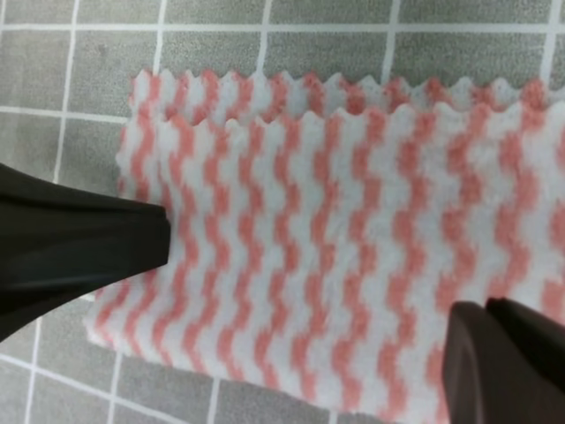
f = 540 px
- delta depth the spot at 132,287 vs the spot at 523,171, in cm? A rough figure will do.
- roughly 6 centimetres
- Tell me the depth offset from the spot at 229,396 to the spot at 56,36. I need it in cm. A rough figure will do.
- roughly 4 centimetres
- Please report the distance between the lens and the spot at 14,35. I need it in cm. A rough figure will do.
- roughly 26 centimetres
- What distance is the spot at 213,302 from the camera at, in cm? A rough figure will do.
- roughly 21 centimetres
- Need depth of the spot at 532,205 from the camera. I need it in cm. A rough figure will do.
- roughly 16 centimetres
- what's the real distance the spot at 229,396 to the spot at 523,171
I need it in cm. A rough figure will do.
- roughly 13 centimetres
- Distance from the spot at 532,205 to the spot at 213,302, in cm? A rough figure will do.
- roughly 12 centimetres
